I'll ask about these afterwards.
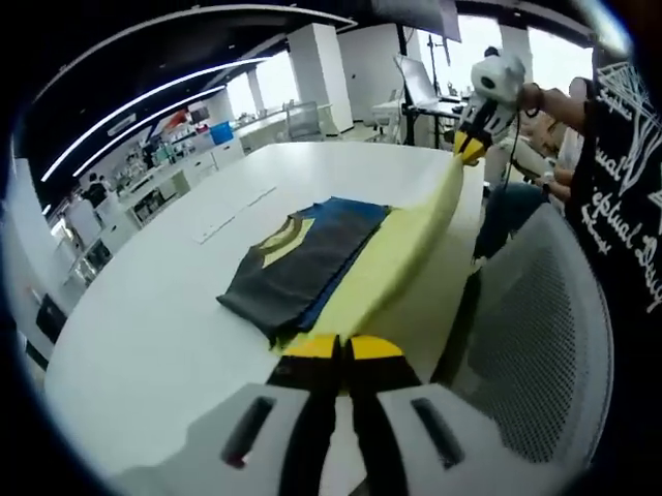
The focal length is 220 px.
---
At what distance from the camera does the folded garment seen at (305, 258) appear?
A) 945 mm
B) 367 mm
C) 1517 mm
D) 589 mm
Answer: B
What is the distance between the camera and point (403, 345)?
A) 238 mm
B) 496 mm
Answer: A
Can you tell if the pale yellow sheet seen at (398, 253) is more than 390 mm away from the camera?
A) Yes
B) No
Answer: B
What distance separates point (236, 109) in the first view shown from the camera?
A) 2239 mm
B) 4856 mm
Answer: B
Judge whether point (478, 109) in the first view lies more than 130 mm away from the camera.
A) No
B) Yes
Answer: B
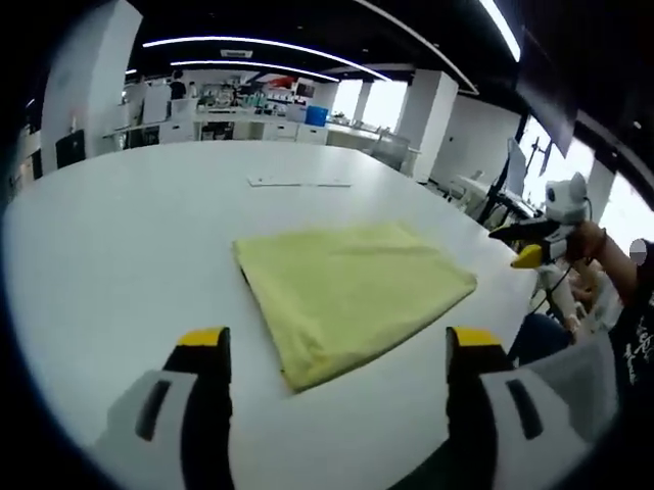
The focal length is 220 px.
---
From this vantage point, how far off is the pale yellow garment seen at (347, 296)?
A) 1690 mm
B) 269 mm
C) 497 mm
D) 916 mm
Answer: B
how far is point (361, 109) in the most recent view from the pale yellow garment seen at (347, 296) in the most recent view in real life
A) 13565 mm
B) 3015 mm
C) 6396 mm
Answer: C
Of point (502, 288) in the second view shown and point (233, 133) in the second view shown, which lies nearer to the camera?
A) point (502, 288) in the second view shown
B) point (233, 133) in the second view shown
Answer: A
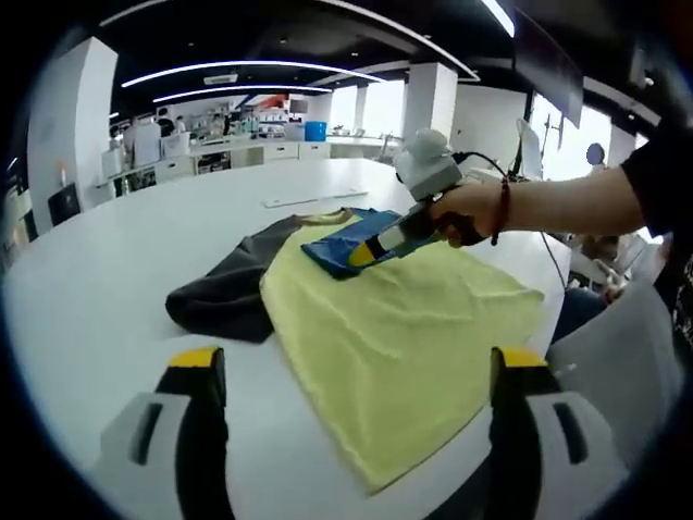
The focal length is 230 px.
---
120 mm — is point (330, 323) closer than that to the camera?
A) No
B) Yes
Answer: A
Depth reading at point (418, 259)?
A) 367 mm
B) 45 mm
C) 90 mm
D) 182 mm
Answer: A
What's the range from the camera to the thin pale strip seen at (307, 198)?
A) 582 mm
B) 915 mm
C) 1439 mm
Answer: A
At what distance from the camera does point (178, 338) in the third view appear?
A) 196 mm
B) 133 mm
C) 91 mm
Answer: A
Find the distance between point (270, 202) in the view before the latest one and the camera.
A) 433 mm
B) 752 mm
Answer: A
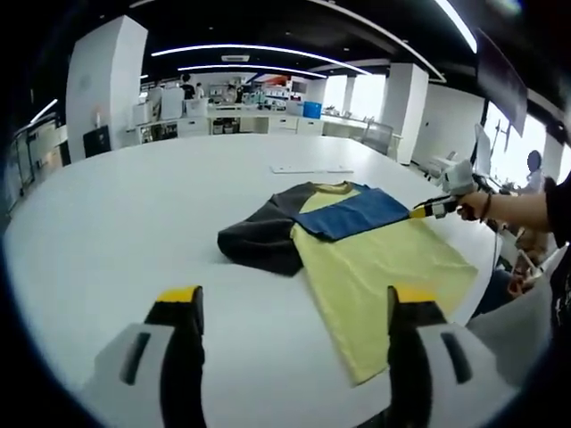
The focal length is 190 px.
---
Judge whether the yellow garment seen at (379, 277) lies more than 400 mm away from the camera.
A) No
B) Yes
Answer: A
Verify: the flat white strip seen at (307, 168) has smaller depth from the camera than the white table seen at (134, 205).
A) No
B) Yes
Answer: A
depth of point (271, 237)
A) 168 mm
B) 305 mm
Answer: B
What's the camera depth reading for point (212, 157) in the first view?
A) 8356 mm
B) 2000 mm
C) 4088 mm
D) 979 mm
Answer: B
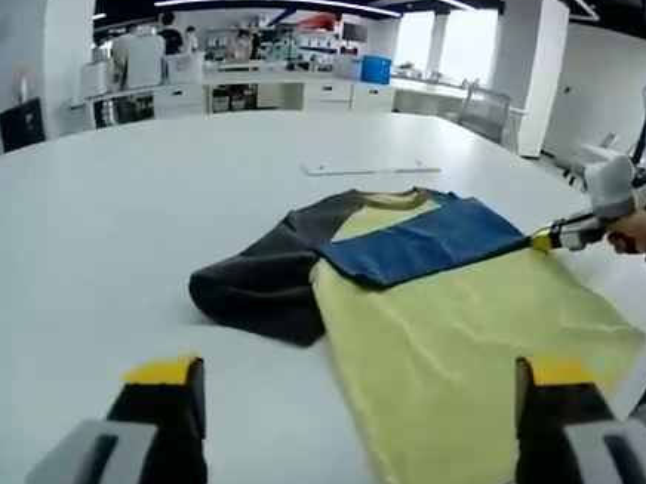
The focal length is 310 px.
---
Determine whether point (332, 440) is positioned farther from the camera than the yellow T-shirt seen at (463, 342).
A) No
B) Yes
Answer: A
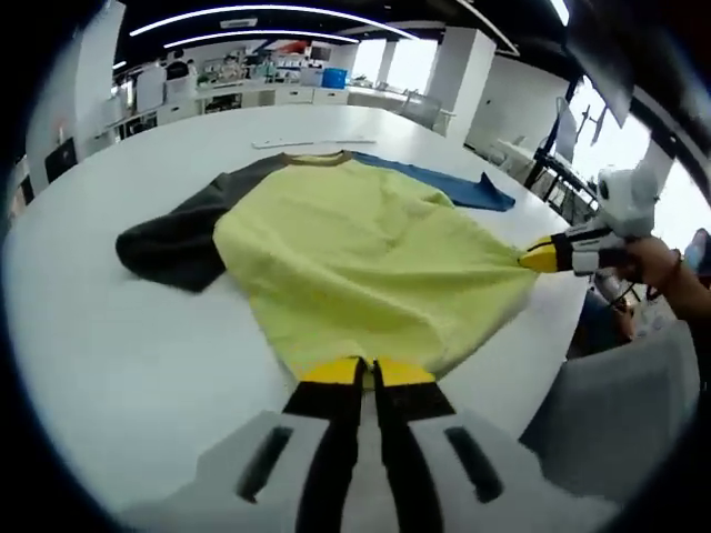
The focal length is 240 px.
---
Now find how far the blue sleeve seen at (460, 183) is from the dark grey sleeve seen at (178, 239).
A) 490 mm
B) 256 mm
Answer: A
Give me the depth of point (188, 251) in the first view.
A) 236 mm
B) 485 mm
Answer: B
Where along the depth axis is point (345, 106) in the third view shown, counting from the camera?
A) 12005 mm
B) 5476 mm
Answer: B
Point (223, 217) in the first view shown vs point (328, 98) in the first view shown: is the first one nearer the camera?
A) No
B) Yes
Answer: B
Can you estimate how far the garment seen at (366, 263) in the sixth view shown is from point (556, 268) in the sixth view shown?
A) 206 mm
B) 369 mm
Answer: A
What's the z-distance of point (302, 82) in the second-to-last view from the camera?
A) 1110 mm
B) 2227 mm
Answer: B
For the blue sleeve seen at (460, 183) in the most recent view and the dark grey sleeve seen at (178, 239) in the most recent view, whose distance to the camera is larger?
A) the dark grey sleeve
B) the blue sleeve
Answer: B
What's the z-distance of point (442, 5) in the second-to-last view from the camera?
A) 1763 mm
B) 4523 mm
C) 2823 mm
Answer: B
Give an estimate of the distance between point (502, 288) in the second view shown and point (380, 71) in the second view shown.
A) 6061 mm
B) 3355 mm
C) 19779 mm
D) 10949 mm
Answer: A
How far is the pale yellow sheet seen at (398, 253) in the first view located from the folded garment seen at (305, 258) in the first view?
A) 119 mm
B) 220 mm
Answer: B
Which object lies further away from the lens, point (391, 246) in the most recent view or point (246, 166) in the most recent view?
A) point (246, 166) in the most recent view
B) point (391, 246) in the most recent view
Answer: A
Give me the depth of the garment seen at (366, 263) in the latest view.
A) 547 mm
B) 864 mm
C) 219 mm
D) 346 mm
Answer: C
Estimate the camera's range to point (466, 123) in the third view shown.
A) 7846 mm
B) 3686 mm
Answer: B
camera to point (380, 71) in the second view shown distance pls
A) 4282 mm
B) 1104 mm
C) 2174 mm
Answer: A
